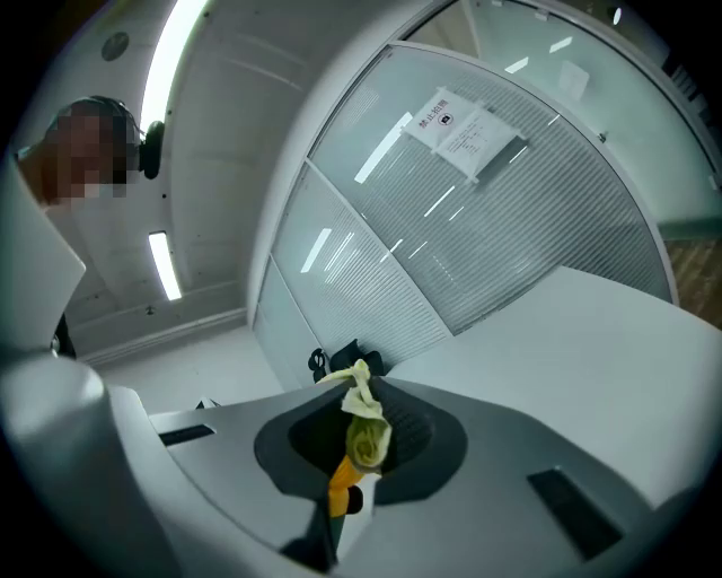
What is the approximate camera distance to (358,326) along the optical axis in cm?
120.6

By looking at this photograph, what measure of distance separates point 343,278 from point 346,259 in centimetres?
14.1

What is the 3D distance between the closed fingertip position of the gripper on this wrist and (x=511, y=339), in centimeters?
52.0

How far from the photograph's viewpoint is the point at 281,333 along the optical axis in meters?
2.208

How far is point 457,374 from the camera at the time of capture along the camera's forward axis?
1.475 feet

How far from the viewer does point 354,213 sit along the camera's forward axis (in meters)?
1.017

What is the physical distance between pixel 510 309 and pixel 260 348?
405.6 cm

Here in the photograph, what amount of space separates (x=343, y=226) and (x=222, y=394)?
11.705ft

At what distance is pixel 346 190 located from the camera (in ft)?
3.397

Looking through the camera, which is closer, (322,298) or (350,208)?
(350,208)

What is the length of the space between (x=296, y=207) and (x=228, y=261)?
7.878 ft

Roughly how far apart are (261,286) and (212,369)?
2065 mm

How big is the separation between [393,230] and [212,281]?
3750 millimetres

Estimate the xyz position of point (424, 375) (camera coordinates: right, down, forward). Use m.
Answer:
(0.240, 0.324, 0.603)

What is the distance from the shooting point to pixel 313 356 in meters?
1.359

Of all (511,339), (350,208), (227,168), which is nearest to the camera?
(511,339)

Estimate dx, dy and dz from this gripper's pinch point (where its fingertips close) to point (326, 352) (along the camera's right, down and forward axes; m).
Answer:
(-0.335, 0.524, 1.438)

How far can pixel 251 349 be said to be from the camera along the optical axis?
314.3cm

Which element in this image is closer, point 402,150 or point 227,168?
point 402,150

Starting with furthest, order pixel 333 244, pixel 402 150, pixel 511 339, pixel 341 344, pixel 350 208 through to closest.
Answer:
1. pixel 341 344
2. pixel 333 244
3. pixel 350 208
4. pixel 402 150
5. pixel 511 339

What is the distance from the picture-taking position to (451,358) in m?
0.575

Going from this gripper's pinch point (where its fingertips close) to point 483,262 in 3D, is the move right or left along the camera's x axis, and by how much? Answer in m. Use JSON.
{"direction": "right", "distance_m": 0.542}

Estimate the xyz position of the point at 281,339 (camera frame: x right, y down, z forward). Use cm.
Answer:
(-115.8, 67.7, 225.4)

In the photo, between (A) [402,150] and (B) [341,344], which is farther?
(B) [341,344]

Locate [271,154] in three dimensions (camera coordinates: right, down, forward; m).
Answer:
(-1.078, -1.626, 1.548)

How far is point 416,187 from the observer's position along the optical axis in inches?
30.30

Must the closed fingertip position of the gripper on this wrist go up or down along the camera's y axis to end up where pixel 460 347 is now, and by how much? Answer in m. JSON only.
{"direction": "down", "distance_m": 0.167}
